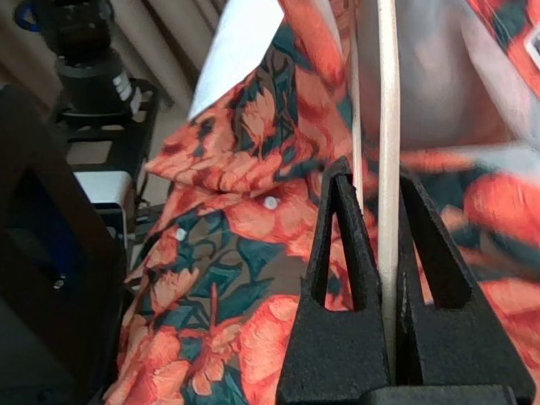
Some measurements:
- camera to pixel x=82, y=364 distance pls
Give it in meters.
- Approx. 0.451 m
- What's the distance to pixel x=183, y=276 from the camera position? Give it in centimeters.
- Approx. 43.7 cm
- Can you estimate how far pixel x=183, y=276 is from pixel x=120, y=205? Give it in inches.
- Approx. 7.5 in
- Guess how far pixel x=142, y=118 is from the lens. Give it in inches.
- Approx. 28.2 in
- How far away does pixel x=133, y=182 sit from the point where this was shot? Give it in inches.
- Approx. 24.4 in
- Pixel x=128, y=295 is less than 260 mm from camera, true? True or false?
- False
